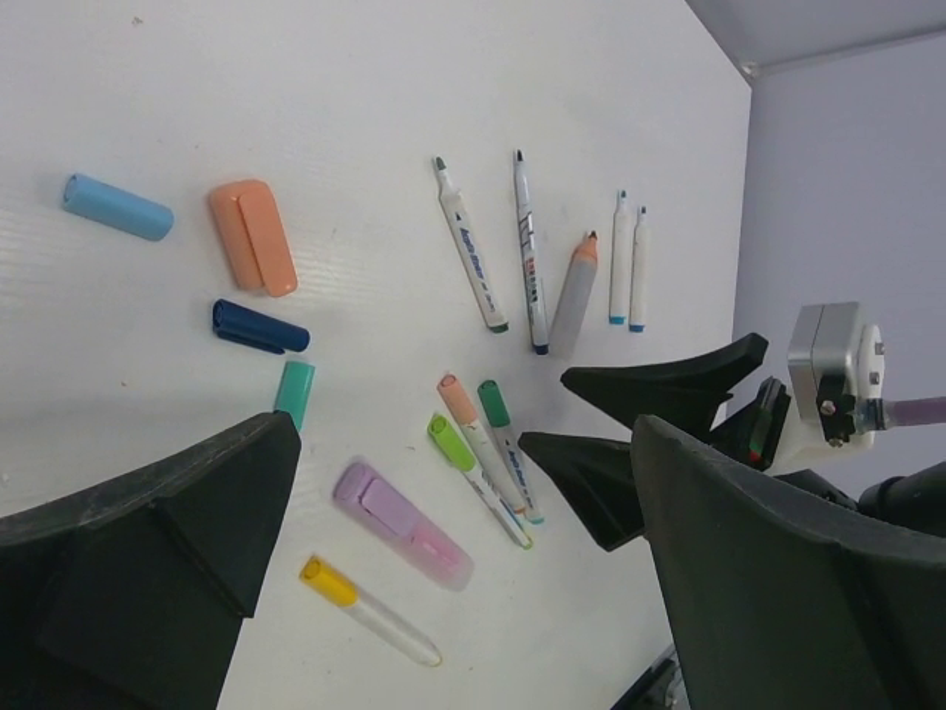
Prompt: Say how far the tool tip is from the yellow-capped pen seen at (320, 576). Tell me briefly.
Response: Something like 0.161 m.

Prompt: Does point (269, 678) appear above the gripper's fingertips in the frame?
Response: No.

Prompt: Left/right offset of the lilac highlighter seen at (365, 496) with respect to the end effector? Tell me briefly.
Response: Something like 0.050 m left.

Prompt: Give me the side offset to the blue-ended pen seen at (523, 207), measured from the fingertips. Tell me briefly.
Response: About 0.030 m right.

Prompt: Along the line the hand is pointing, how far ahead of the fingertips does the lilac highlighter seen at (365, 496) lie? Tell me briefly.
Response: The lilac highlighter seen at (365, 496): 0.041 m.

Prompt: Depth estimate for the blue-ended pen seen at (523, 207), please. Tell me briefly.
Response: About 0.372 m from the camera.

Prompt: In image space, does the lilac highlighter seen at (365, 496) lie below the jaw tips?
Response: Yes.

